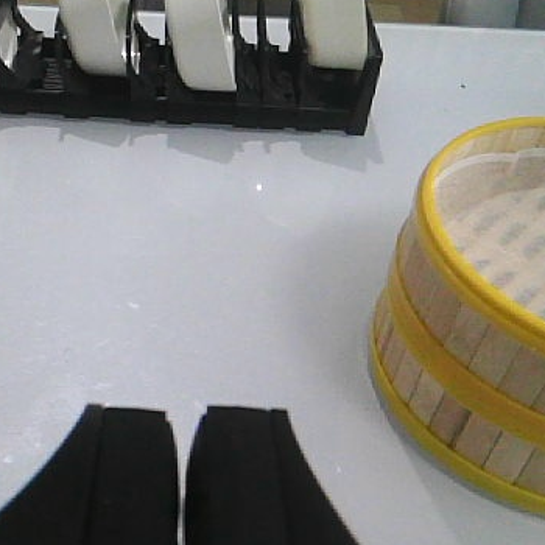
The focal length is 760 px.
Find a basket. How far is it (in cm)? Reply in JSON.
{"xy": [527, 324], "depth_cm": 36.3}
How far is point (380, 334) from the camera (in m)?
0.487
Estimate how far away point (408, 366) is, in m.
0.449
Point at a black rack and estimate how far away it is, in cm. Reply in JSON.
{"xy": [284, 92], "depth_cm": 70.6}
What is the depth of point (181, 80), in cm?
68.9
